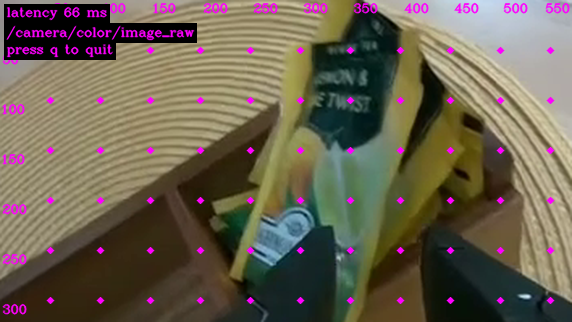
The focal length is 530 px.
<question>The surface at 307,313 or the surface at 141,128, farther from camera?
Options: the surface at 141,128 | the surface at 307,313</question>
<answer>the surface at 141,128</answer>
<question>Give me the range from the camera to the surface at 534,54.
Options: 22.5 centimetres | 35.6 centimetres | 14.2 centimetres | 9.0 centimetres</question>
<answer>22.5 centimetres</answer>
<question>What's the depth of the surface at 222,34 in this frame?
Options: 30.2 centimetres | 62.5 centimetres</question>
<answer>30.2 centimetres</answer>
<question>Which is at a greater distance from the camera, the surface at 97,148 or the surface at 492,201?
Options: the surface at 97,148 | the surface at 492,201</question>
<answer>the surface at 97,148</answer>
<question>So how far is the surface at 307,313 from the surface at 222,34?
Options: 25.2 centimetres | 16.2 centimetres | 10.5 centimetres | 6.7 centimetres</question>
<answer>25.2 centimetres</answer>
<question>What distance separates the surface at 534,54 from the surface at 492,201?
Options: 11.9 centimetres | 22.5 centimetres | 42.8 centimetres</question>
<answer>11.9 centimetres</answer>
